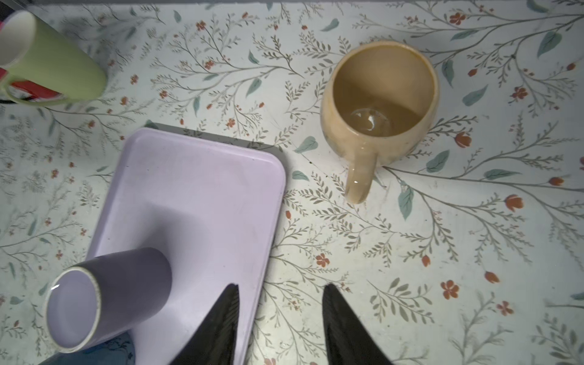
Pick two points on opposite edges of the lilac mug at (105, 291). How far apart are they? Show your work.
Actual size ≈ 8.3 cm
Edge pixels: (91, 259), (123, 332)
Apparent size = sqrt((123 - 91)^2 + (332 - 259)^2) = 80 px
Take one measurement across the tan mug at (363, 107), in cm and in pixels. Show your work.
Actual size ≈ 9.2 cm
Edge pixels: (331, 76), (409, 151)
Apparent size = sqrt((409 - 331)^2 + (151 - 76)^2) = 108 px
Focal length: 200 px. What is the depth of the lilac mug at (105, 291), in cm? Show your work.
Distance from the camera = focal length * actual size / apparent size = 200 * 8.3 / 80 = 20.8 cm
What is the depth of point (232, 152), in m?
0.29
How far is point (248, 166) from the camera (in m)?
0.28
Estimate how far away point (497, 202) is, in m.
0.21
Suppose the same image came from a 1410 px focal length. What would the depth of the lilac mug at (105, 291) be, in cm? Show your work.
Distance from the camera = focal length * actual size / apparent size = 1410 * 8.3 / 80 = 146.3 cm
